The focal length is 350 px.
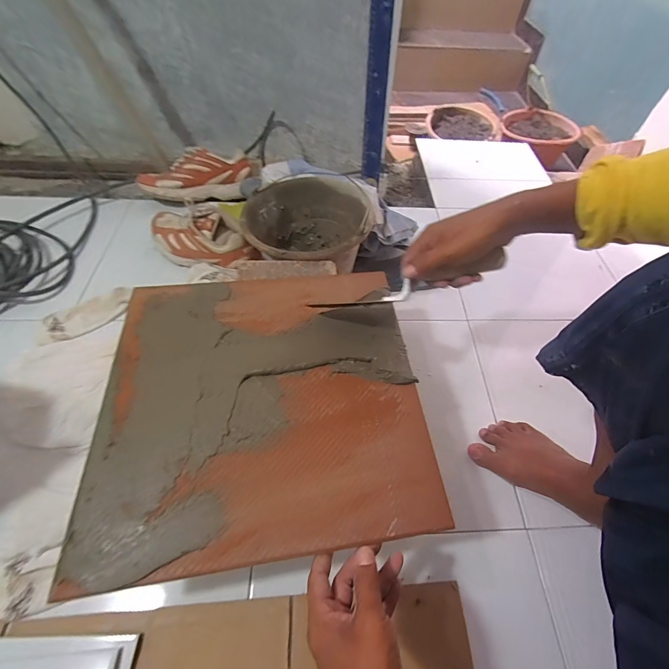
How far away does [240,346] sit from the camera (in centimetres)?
50.9

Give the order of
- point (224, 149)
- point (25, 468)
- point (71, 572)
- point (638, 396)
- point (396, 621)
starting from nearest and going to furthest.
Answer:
point (638, 396) < point (71, 572) < point (396, 621) < point (25, 468) < point (224, 149)

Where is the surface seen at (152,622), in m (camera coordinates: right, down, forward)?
(-0.223, 0.357, 0.441)

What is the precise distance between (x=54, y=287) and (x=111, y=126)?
0.58m

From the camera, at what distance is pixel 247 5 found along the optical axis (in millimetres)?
866

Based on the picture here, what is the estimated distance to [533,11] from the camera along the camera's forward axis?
1.67 meters

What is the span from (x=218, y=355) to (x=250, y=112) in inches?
33.76

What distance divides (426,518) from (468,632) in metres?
0.20

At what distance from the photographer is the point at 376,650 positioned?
0.27 metres

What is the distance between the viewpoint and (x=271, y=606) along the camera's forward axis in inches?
17.69

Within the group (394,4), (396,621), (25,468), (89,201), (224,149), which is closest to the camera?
(396,621)

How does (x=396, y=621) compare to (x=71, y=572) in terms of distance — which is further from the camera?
(x=396, y=621)

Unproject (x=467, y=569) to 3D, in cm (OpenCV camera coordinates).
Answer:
(18.9, 33.1, 46.5)

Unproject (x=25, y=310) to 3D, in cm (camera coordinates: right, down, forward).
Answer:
(-60.9, -4.5, 75.5)

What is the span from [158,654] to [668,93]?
174.6 centimetres

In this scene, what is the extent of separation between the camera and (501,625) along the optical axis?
0.42 metres

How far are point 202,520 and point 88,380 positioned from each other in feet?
1.37

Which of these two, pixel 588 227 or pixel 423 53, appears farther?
pixel 423 53

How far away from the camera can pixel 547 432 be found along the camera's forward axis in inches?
22.22

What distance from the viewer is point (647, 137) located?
1.12 meters

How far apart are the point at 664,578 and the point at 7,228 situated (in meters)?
1.25

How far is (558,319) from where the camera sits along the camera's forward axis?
0.73 meters

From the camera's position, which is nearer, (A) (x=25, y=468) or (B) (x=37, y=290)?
(A) (x=25, y=468)
